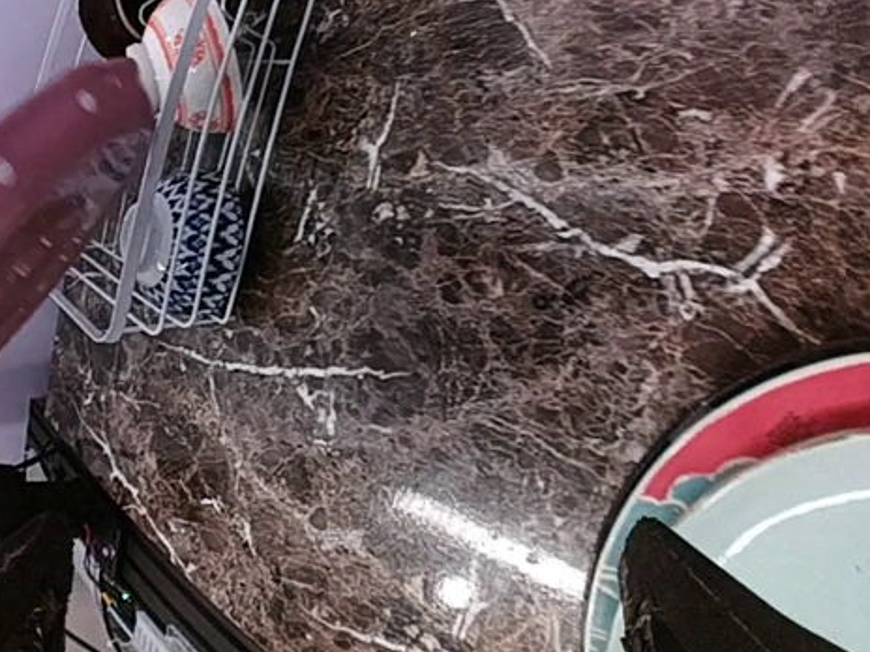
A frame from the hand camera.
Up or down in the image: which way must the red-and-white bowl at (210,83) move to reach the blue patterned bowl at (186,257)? down
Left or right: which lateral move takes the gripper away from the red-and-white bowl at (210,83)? right
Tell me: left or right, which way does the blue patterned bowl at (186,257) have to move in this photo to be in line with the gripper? right
